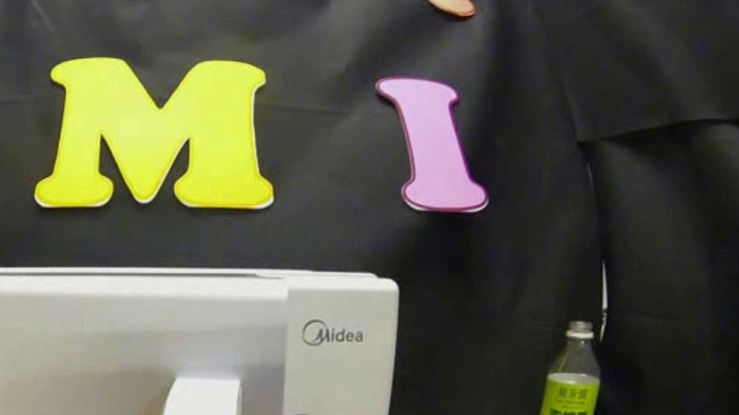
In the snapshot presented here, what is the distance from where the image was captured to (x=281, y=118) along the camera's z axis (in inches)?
26.97

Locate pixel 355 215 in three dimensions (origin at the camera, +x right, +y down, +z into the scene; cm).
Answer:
(-1.9, 1.3, 66.6)

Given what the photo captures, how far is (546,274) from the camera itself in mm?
830

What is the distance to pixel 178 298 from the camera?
0.13m

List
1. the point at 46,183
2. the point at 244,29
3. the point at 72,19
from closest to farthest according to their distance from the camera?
the point at 46,183 < the point at 72,19 < the point at 244,29

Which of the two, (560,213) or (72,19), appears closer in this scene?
(72,19)

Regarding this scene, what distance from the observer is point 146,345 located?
0.395 feet

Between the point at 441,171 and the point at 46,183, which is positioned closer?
the point at 46,183

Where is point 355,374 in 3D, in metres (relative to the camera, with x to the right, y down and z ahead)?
(-0.004, 0.090, 0.209)

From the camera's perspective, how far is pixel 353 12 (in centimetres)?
81.6

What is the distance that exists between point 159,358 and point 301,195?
0.54 metres

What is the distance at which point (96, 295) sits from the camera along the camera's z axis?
0.388 feet

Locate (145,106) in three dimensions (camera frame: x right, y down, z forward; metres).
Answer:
(-0.304, -0.181, 0.597)

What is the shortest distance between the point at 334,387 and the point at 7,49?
72.1 centimetres

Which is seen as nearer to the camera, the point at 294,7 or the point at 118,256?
the point at 118,256

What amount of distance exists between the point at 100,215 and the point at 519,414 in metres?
0.80

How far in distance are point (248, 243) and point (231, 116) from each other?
222 millimetres

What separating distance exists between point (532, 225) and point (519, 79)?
0.37m

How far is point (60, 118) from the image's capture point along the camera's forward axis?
0.53m

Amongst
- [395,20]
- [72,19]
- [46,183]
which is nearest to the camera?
[46,183]

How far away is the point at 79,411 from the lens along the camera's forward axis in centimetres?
10.8

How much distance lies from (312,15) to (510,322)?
0.70 meters

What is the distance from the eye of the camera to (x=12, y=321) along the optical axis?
106 mm
